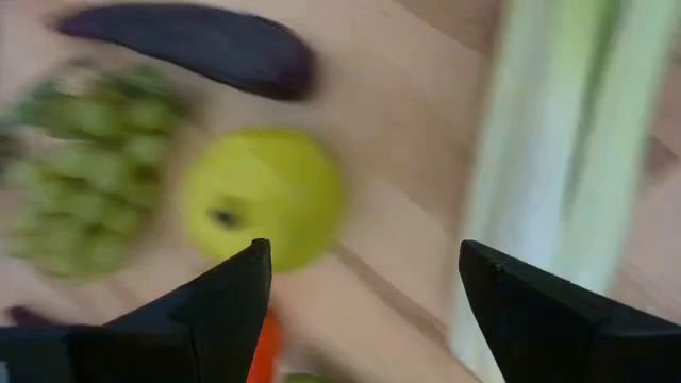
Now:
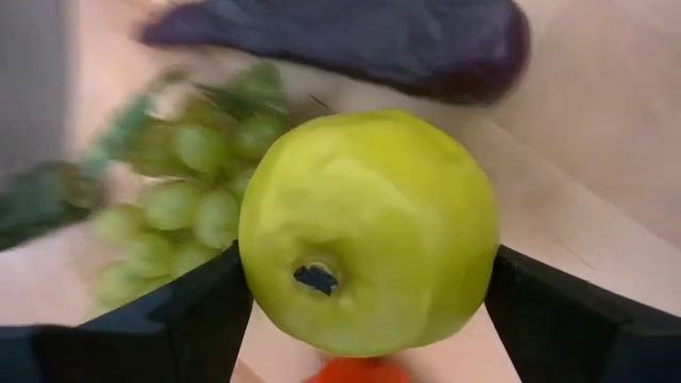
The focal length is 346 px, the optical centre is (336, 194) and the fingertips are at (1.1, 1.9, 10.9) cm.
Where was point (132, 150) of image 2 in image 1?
[42, 115]
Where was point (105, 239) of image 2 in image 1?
[19, 184]
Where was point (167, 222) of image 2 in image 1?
[71, 173]
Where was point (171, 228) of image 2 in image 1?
[75, 177]
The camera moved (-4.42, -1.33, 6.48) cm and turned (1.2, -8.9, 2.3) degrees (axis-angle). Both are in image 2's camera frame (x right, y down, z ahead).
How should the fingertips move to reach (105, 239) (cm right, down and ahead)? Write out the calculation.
In image 1: (19, 184)
Lens distortion: small
Corrected for the turn = (19, 184) rotated by (-1.2, 8.9, -2.3) degrees = (106, 202)
Parallax in y = 202 - 239 = -37 px
Pixels from centre = 202 - 194 = 8 px
Depth = (focal length * move down - pixels from centre * move ahead) / parallax = (346 * (-1.33) - 8 * 6.48) / (-37) = (-460.18 - 51.84) / (-37) = -512.02 / (-37) = 13.8 cm
Right of the camera = (x - centre x) * depth / focal length = (105 - 336) * 13.8 / 346 = -9.2 cm
Down from the camera = (y - centre y) * depth / focal length = (239 - 194) * 13.8 / 346 = 1.8 cm
Offset = (right, down, depth) - fingertips = (-9.2, 1.8, 13.8) - (1.1, 1.9, 10.9) = (-10.3, -0.1, 2.9) cm
Would closing now pinch that exact spot? no
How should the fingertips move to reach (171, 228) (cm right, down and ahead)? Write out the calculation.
In image 1: (75, 177)
Lens distortion: small
Corrected for the turn = (75, 177) rotated by (-1.2, 8.9, -2.3) degrees = (151, 194)
Parallax in y = 194 - 228 = -34 px
Pixels from centre = 194 - 194 = 0 px
Depth = (focal length * move down - pixels from centre * move ahead) / parallax = (346 * (-1.33) - 0 * 6.48) / (-34) = (-460.18 - 0) / (-34) = -460.18 / (-34) = 13.5 cm
Right of the camera = (x - centre x) * depth / focal length = (171 - 336) * 13.5 / 346 = -6.4 cm
Down from the camera = (y - centre y) * depth / focal length = (228 - 194) * 13.5 / 346 = 1.3 cm
Offset = (right, down, depth) - fingertips = (-6.4, 1.3, 13.5) - (1.1, 1.9, 10.9) = (-7.5, -0.6, 2.6) cm
Would closing now pinch that exact spot? no
